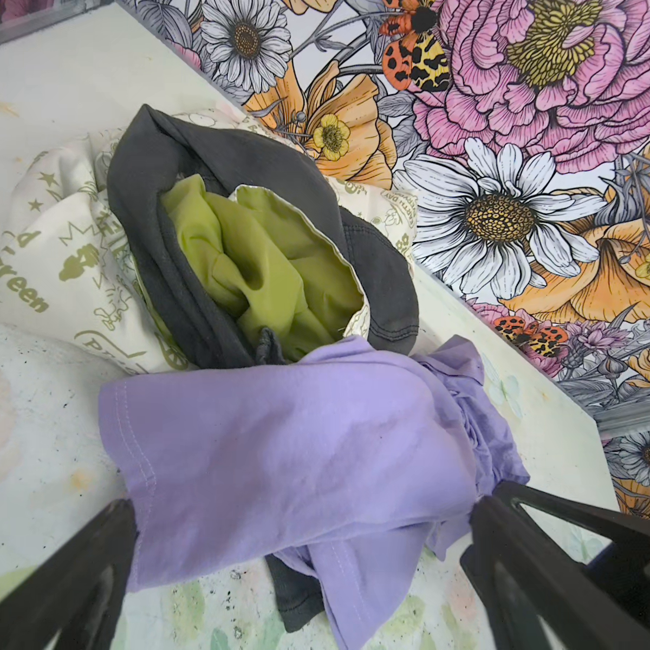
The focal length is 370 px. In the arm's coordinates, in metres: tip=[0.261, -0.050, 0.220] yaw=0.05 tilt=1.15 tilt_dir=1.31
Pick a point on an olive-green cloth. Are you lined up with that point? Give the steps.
Olive-green cloth: pixel (266, 264)
Going straight down, the gripper lands at: (121, 555)
Gap right in the picture ~ 0.022 m
Gap up in the picture ~ 0.144 m
Picture right, in the arm's axes = (cos(yaw), sin(yaw)) = (cos(0.05), sin(0.05)) = (0.999, 0.050)
Picture up, in the arm's axes = (-sin(yaw), cos(yaw)) = (-0.050, 0.999)
Move = gap right * picture right + gap up * picture up = 0.022 * (0.999, 0.050) + 0.144 * (-0.050, 0.999) = (0.015, 0.145) m
Goal = tip + move = (0.261, -0.050) + (0.015, 0.145) = (0.276, 0.095) m
Distance to move = sqrt(0.015**2 + 0.145**2) = 0.146 m
Lined up (within 0.02 m)? 0.146 >= 0.02, so no
